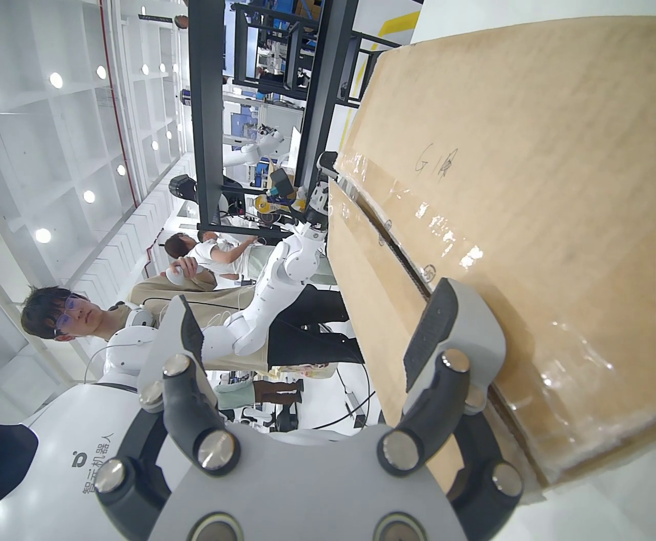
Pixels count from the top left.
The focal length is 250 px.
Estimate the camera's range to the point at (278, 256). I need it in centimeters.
It's about 58.9 cm away.
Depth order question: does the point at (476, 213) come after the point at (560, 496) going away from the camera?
no
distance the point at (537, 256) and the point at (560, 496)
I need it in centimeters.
They're about 28.5 cm apart.
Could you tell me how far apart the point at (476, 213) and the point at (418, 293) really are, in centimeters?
About 5.5 cm apart.
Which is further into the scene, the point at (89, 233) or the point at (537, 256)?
It would be the point at (89, 233).
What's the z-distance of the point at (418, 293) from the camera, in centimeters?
I'd say 14.3 cm.
